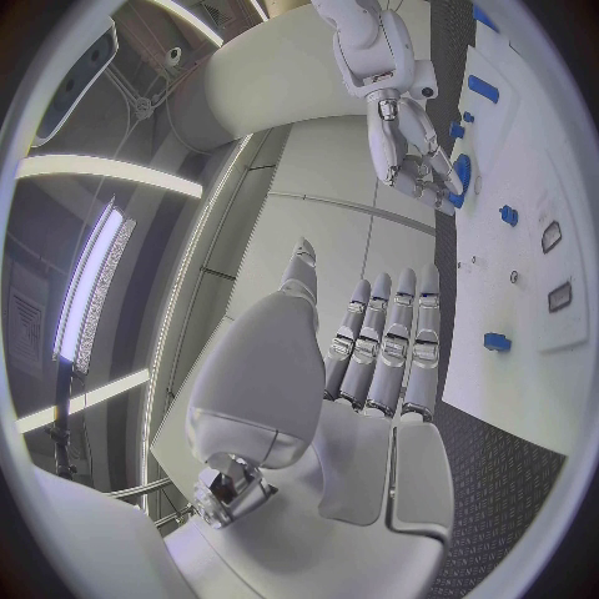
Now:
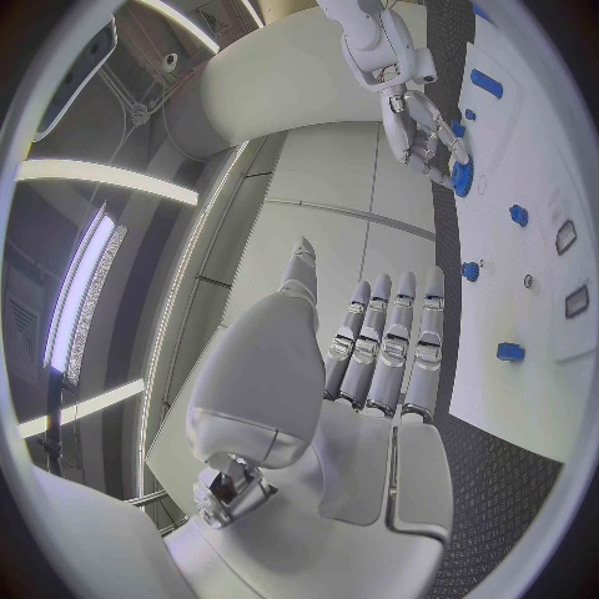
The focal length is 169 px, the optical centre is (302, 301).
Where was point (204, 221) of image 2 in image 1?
[207, 214]
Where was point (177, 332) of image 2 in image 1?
[182, 323]
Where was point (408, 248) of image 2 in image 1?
[410, 244]
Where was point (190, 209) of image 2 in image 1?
[194, 201]
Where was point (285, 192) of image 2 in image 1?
[288, 185]
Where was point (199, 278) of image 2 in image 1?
[203, 271]
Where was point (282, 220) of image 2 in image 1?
[286, 213]
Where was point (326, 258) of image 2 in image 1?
[329, 252]
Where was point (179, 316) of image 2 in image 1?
[183, 307]
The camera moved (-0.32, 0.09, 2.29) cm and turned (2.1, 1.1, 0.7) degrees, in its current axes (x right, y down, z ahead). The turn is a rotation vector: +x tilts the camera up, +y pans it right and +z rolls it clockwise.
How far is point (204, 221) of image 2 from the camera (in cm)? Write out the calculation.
Match in image 1: (207, 214)
Lens distortion: too large to triangulate
Depth by eye ~ 177.1 cm
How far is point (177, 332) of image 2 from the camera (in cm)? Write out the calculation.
Match in image 1: (182, 323)
Lens distortion: too large to triangulate
Depth by eye ~ 177.8 cm
